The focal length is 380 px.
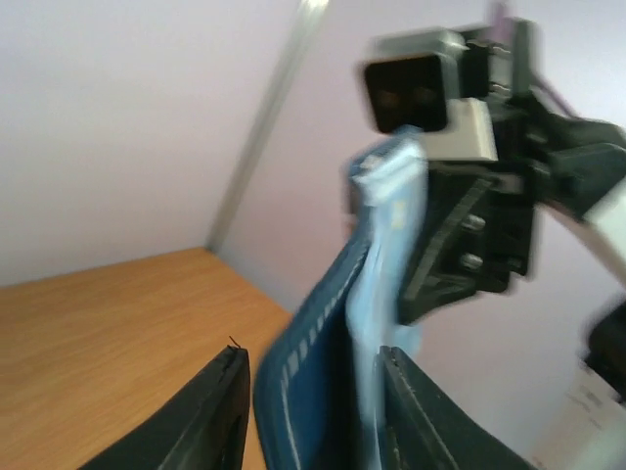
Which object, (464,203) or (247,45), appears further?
(247,45)

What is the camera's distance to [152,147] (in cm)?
68.6

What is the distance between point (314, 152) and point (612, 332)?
0.639 meters

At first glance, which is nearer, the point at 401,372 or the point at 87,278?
the point at 401,372

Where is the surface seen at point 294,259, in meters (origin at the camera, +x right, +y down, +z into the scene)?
(-0.036, 0.067, 0.926)

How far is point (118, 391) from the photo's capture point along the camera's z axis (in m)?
0.518

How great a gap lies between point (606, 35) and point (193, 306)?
0.865 m

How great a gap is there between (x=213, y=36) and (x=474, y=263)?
0.647m

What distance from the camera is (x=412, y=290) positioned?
14.6 cm

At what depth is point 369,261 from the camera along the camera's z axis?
11.7cm

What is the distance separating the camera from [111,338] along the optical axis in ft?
1.940

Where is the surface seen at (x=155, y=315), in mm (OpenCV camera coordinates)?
(-276, 149, 680)

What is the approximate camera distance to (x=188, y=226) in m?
0.894

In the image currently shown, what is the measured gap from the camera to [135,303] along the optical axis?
685 millimetres

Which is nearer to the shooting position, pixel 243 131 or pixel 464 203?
pixel 464 203

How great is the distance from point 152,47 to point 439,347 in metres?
0.766

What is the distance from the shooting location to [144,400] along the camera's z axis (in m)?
0.522
